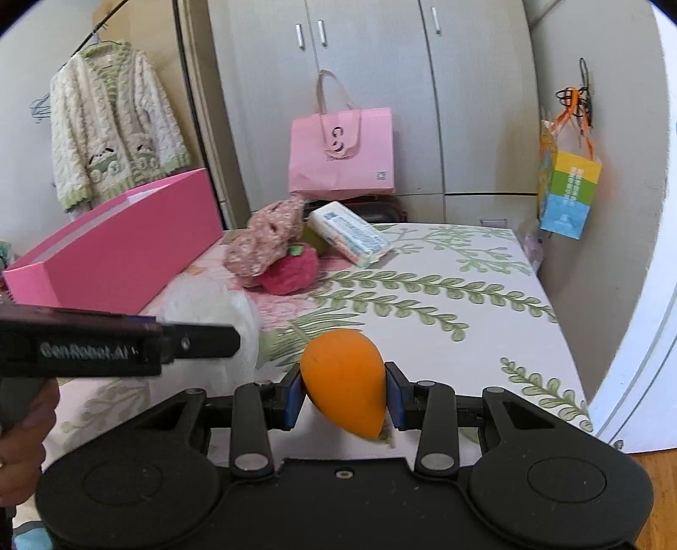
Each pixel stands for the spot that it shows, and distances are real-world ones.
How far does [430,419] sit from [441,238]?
30.5 cm

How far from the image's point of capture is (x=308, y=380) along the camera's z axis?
0.127 metres

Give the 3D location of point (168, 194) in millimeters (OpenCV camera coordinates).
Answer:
(-216, -131, 332)

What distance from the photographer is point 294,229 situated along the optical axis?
26.3cm

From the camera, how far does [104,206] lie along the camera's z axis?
1.334 ft

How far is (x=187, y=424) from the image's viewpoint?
68 mm

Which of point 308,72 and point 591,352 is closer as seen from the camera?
point 591,352

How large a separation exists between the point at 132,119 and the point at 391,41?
95.1 centimetres

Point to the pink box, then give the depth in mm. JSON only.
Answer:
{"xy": [123, 250], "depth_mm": 272}

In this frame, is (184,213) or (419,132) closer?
(184,213)

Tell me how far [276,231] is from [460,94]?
876mm

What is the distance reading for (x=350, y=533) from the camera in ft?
0.129

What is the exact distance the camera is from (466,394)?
0.549 ft

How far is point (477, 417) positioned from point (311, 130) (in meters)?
0.962

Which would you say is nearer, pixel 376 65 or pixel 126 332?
pixel 126 332

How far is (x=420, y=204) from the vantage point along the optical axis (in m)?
1.009

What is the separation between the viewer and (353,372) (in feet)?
0.408

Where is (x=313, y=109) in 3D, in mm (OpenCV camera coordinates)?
(-94, -615, 880)
